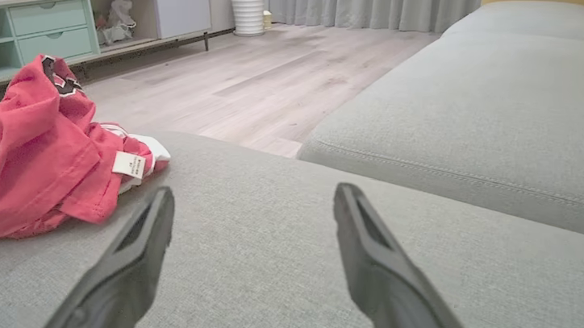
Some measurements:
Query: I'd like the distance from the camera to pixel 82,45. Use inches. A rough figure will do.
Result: 84 in.
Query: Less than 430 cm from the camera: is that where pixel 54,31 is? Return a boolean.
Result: True
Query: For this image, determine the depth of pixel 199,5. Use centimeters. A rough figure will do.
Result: 282 cm.
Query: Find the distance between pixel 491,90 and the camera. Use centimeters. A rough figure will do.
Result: 79 cm.
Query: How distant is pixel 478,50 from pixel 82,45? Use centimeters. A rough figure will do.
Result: 200 cm.
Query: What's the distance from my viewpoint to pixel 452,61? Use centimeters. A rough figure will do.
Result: 101 cm.
